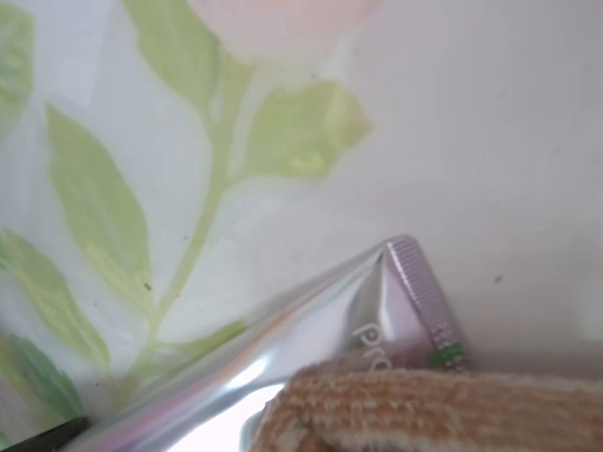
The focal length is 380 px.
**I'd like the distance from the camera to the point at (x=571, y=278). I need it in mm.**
66 millimetres

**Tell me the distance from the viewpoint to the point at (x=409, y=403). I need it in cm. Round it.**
7 centimetres

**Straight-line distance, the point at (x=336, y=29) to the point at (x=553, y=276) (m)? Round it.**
0.06 metres

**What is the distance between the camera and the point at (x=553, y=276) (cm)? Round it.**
7 centimetres

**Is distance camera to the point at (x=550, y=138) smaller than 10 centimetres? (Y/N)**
Y

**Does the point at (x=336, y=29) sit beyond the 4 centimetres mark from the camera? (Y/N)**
Y

